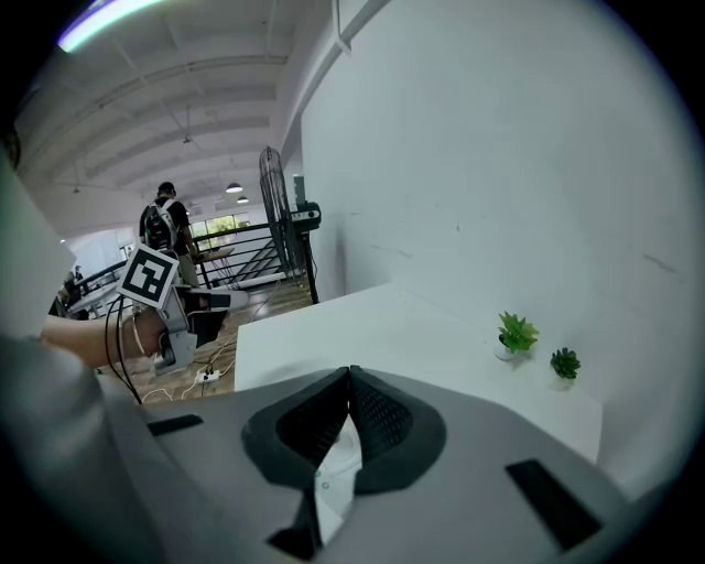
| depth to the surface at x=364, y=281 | 90.3 centimetres |
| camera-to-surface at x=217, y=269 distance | 226.1 centimetres |
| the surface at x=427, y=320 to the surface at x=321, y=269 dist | 125.2 centimetres |
